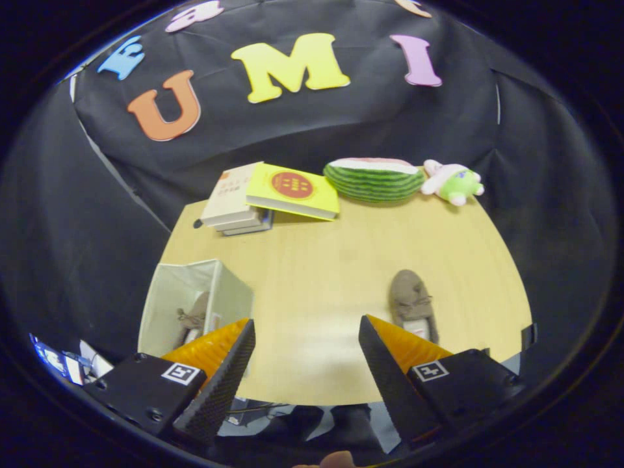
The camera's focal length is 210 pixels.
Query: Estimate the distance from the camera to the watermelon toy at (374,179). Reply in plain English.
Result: The photo places the watermelon toy at (374,179) at a depth of 53.7 centimetres.
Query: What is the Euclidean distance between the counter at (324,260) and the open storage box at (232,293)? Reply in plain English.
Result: Between the counter at (324,260) and the open storage box at (232,293), the distance is 24.4 centimetres.
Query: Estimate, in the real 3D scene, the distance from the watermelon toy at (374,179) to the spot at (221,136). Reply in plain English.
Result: A straight line from the watermelon toy at (374,179) to the spot at (221,136) would be 59.6 centimetres long.
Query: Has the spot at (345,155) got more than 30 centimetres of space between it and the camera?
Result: yes
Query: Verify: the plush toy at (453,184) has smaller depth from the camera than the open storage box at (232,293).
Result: no
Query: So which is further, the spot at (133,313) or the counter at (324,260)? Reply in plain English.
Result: Checking the spot at (133,313) against the counter at (324,260), the farther from the camera turns out to be the spot at (133,313).
